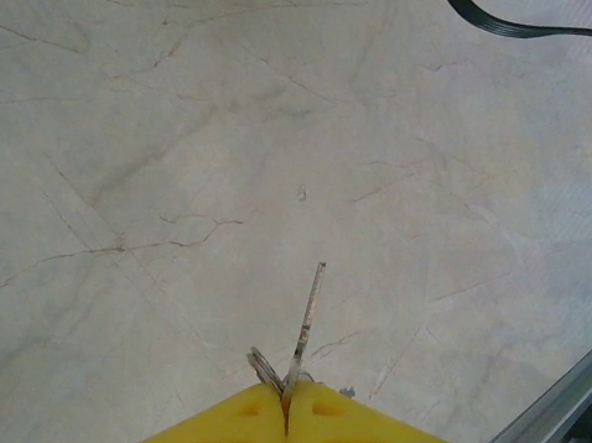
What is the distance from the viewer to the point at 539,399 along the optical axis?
348 millimetres

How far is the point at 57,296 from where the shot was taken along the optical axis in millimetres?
144

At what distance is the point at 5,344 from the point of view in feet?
0.437

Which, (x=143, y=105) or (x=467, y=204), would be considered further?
(x=467, y=204)

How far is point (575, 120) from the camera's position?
0.488 metres

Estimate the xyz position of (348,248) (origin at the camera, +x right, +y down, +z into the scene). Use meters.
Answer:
(0.025, 0.013, 0.236)

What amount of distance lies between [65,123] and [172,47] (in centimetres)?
5.4

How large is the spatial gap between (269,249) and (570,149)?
1.274 ft

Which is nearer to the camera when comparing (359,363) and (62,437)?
(62,437)

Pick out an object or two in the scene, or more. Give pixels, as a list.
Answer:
- thin metal key [309, 316]
- black cable [513, 29]

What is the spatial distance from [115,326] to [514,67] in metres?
0.382

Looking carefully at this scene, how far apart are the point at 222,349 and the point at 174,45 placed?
11.7cm

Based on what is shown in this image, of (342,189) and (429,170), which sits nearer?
(342,189)

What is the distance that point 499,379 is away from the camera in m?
0.315

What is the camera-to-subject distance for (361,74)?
0.861ft

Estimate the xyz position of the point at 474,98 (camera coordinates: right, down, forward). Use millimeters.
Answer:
(127, -87, 348)

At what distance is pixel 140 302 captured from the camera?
162 mm

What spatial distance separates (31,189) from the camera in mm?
144
